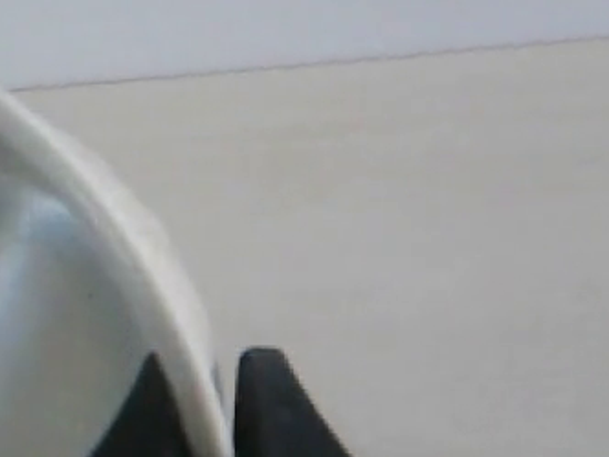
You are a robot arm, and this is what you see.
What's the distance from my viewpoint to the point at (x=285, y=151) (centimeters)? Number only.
55.6

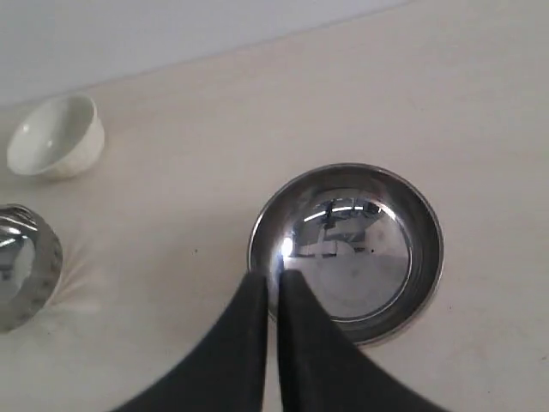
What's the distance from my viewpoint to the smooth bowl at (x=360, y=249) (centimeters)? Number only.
33.9

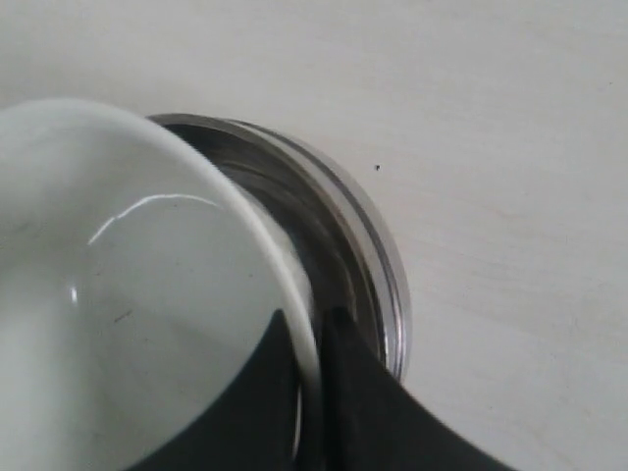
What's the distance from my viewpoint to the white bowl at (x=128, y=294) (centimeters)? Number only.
16.1

